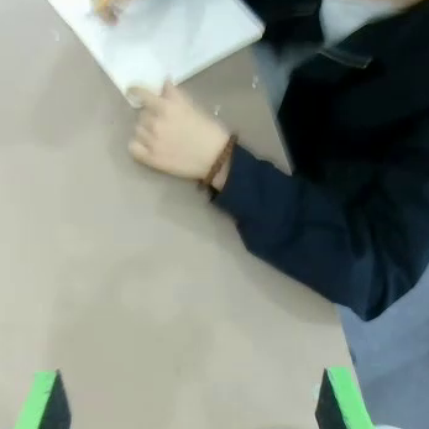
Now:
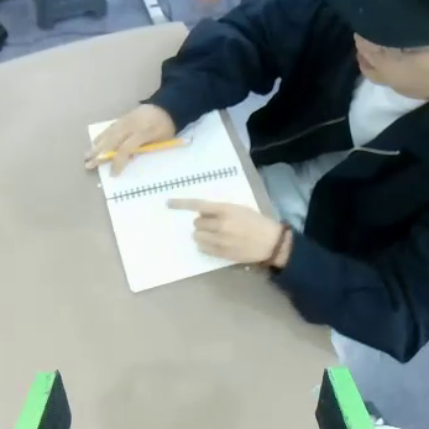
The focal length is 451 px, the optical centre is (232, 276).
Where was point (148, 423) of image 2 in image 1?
[89, 321]
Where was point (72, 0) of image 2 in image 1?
out of view
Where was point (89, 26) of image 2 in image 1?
out of view
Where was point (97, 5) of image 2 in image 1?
out of view
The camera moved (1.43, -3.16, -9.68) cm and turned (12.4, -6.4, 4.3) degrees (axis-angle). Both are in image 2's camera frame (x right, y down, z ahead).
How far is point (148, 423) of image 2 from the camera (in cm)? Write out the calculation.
In image 1: (89, 321)
Lens distortion: too large to triangulate
Depth by eye ~ 54.1 cm
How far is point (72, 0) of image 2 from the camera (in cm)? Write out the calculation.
In image 1: out of view, so can't triangulate
Depth by eye ~ 174.9 cm
